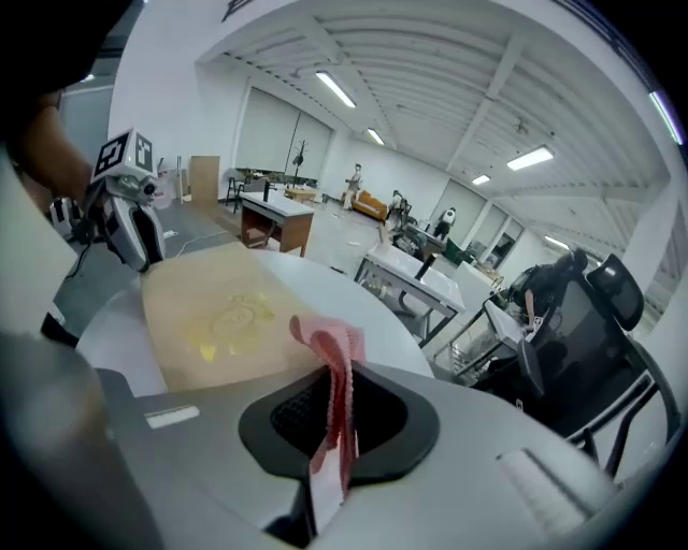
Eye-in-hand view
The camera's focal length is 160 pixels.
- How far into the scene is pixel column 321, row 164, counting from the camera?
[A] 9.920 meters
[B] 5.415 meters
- [B] 5.415 meters
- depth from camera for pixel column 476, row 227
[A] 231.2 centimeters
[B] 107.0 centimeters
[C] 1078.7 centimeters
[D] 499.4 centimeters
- [D] 499.4 centimeters
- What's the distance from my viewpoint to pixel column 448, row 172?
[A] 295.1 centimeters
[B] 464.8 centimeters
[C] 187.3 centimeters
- [B] 464.8 centimeters
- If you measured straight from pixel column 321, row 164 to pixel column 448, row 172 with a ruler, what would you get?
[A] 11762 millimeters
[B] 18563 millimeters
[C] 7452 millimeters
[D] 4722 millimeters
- [D] 4722 millimeters
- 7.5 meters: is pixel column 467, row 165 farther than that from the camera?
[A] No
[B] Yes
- [A] No
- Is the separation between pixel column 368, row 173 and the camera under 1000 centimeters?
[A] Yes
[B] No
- [A] Yes
